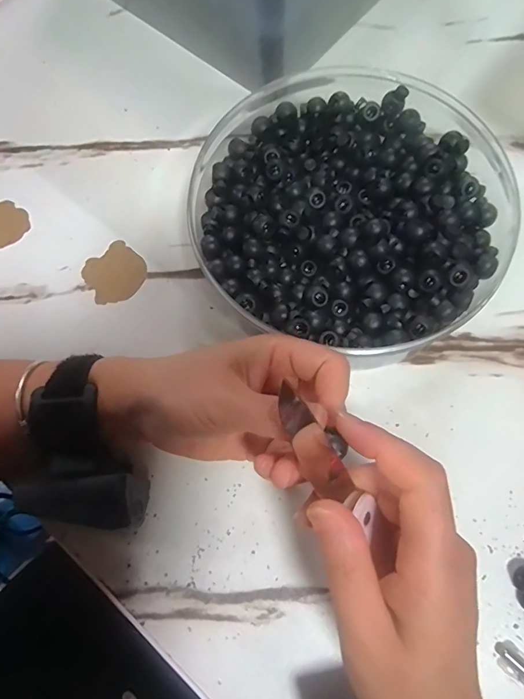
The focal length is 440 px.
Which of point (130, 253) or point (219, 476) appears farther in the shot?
point (130, 253)

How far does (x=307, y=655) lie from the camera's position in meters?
0.24

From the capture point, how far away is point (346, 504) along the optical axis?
0.19m

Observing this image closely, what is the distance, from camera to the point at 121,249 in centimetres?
32.8

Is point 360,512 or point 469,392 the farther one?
point 469,392

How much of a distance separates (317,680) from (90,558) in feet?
0.49

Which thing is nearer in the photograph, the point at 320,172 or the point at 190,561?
the point at 190,561

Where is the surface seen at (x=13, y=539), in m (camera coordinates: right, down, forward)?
(-0.319, 0.244, 0.561)

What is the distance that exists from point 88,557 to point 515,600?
255 millimetres

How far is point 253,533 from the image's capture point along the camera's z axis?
10.49 inches

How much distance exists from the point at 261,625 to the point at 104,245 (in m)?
0.28

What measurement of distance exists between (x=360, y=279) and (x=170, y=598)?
0.23 metres

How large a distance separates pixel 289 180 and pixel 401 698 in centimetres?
28.7

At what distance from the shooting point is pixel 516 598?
249mm

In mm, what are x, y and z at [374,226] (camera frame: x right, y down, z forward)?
(71, -78, 276)

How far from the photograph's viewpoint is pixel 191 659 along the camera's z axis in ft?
0.81

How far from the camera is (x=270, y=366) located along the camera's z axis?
222mm

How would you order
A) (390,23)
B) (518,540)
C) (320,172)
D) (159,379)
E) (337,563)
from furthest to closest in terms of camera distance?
(390,23) > (320,172) > (518,540) > (159,379) > (337,563)

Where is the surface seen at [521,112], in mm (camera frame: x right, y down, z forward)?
(206, -188, 346)

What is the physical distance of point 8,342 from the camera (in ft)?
1.02

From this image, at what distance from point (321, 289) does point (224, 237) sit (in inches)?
2.94

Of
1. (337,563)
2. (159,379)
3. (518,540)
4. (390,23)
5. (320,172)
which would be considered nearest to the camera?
(337,563)

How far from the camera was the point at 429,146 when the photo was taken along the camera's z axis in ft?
0.97
